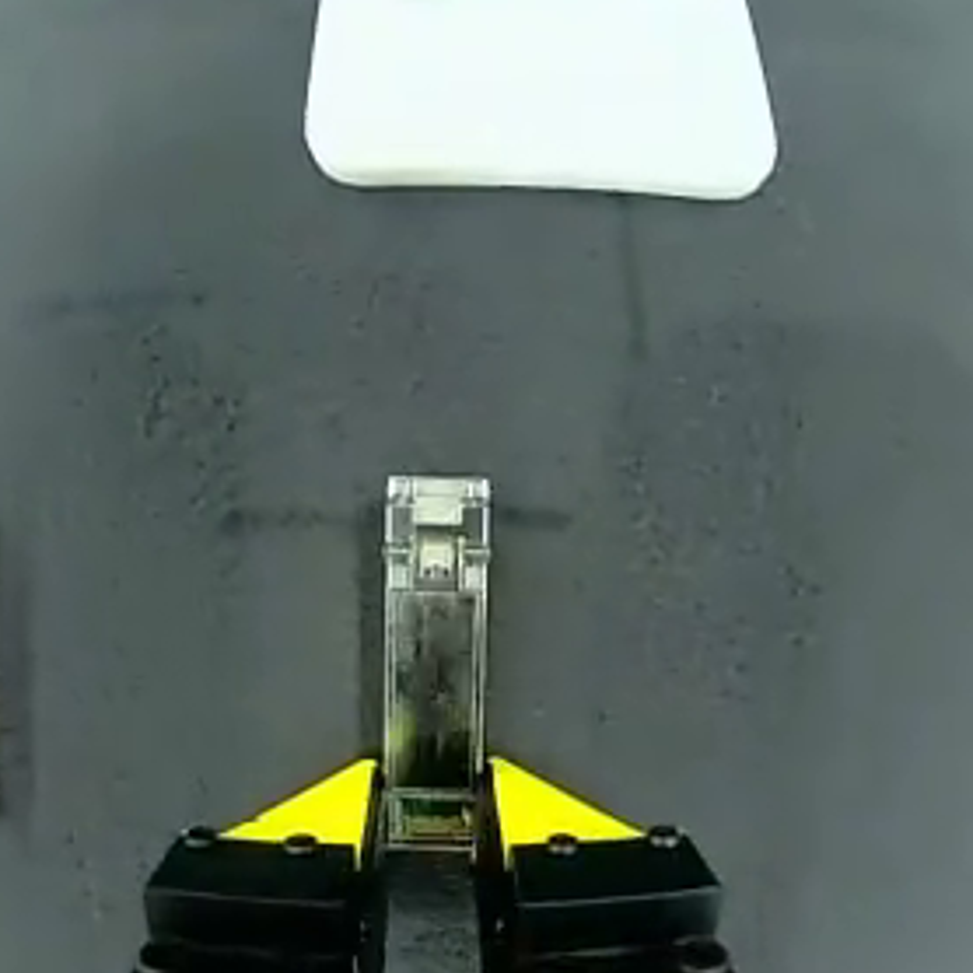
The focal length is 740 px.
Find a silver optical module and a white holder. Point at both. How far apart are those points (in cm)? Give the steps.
Silver optical module: pixel (435, 617), depth: about 10.6 cm
White holder: pixel (544, 64), depth: about 11.1 cm
Difference in the image plane: about 9.3 cm
Depth difference = 11.1 - 10.6 = 0.5 cm
Straight-line distance = sqrt(difference in the image plane^2 + depth difference^2) = sqrt(9.3^2 + 0.5^2) = 9.3 cm
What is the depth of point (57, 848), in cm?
10.6
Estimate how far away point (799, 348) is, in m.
0.111
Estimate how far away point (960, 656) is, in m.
0.105
